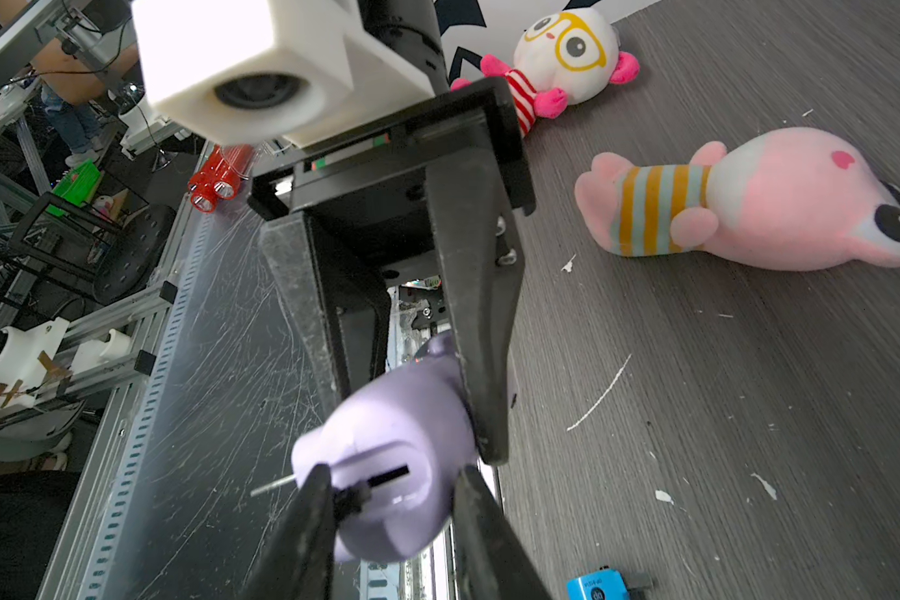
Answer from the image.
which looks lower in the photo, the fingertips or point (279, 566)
Point (279, 566) is lower in the photo.
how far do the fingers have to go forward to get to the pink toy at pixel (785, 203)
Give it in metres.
The forward distance from the fingertips along the tool axis to the pink toy at pixel (785, 203) is 0.207 m.
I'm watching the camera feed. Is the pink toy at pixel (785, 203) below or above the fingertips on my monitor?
In the photo, the pink toy at pixel (785, 203) is above the fingertips.
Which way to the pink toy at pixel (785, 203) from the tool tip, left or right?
In this image, the pink toy at pixel (785, 203) sits on the gripper's right.
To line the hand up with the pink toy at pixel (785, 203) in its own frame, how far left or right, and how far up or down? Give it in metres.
The in-plane displacement from the gripper axis to the pink toy at pixel (785, 203) amounts to 0.250 m to the right and 0.024 m down.
